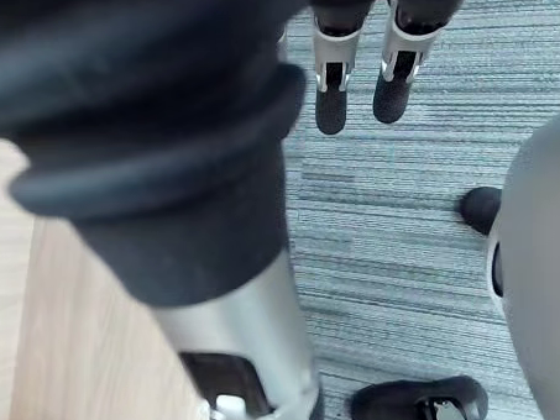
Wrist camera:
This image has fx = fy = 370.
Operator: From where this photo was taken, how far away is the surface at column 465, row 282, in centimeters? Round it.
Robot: 55 cm
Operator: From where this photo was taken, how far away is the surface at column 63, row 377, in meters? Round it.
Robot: 0.64 m
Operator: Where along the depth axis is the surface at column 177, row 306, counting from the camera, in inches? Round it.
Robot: 3 in
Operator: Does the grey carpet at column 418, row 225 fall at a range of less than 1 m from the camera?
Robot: yes
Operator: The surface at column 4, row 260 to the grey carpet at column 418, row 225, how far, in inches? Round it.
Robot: 27 in
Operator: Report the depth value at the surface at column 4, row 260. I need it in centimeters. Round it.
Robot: 64 cm
